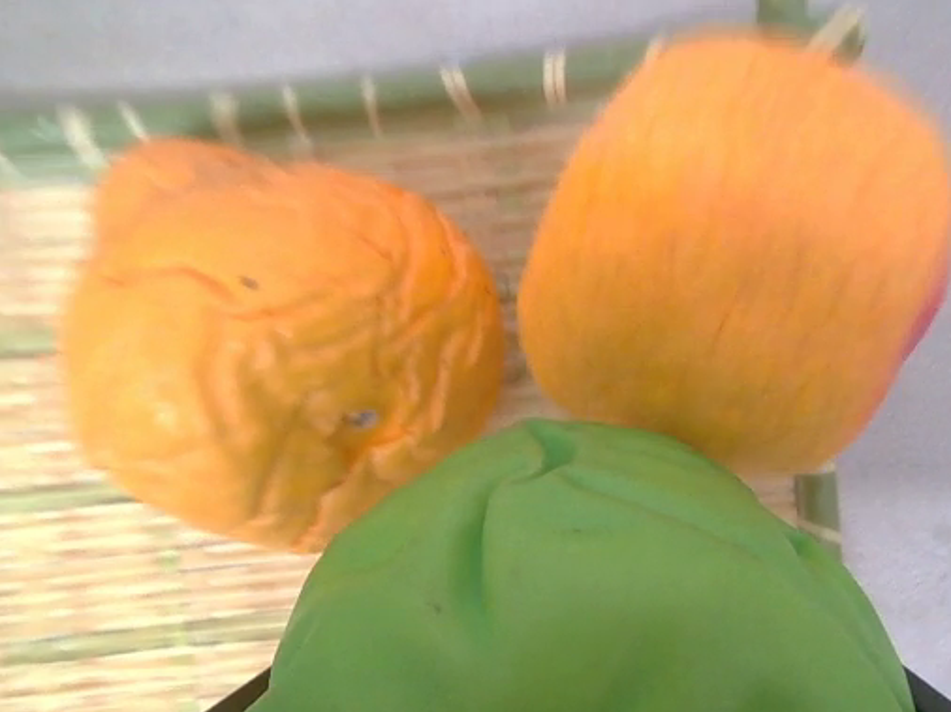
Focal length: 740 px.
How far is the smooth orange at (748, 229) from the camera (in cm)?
9.9
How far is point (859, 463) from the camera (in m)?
0.17
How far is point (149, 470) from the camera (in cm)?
10.4
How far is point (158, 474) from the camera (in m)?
0.10
